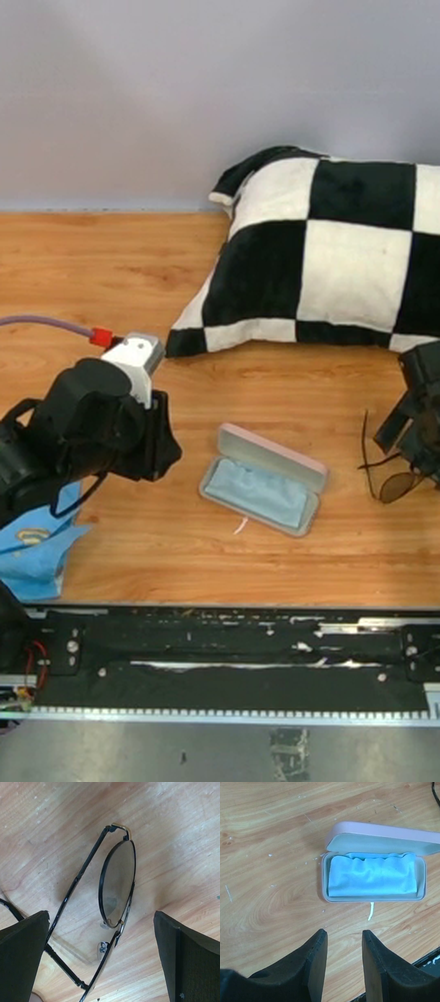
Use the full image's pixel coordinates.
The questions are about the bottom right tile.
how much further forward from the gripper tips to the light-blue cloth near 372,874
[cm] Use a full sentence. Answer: The axial distance from the jaws to the light-blue cloth near 372,874 is 16.1 centimetres.
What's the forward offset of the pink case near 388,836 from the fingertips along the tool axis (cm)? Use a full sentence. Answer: Moving straight along its axis, the tool tip reaches the level of the pink case near 388,836 after 13.5 centimetres.
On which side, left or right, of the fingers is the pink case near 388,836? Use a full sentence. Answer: From the hand's current position, the pink case near 388,836 is to the right.
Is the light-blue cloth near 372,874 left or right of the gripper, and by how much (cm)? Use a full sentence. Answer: The left/right gap between the gripper fingers and the light-blue cloth near 372,874 measures 3.8 centimetres to the right.
